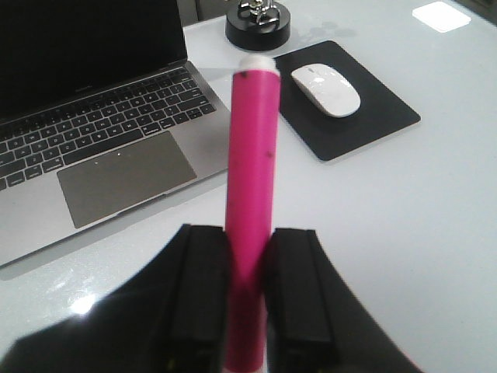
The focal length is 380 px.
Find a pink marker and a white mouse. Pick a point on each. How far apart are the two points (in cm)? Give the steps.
Pink marker: at (256, 81), depth ≈ 11.1 cm
White mouse: at (323, 85), depth ≈ 51.6 cm
Gap in the image plane ≈ 13.2 cm
Depth gap = 51.6 - 11.1 = 40.5 cm
Distance = √(gap in the image plane² + depth gap²) = √(13.2² + 40.5²) = 42.6 cm
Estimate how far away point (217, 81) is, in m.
0.56
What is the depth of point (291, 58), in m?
0.59
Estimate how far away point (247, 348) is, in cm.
11.5
